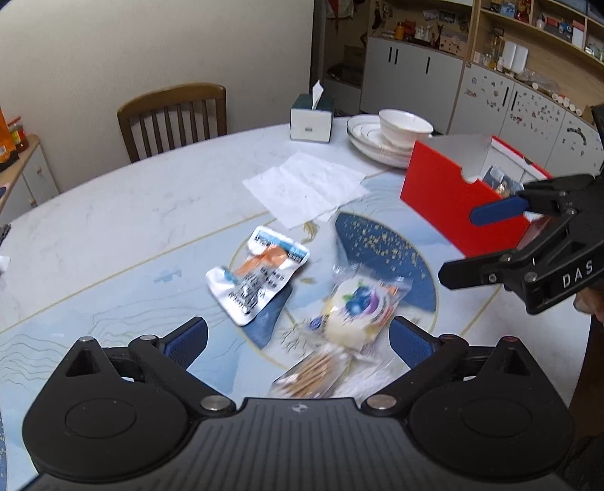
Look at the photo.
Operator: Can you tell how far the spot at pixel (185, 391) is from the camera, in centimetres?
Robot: 6 centimetres.
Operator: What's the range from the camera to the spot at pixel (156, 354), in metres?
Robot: 0.08 metres.
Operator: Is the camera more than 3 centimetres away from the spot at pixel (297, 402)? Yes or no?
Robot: Yes.
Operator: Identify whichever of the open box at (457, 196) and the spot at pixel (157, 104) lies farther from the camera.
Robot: The spot at pixel (157, 104).
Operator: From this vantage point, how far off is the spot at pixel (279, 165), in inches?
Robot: 20 inches.
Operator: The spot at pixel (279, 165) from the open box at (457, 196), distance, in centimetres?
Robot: 32 centimetres.
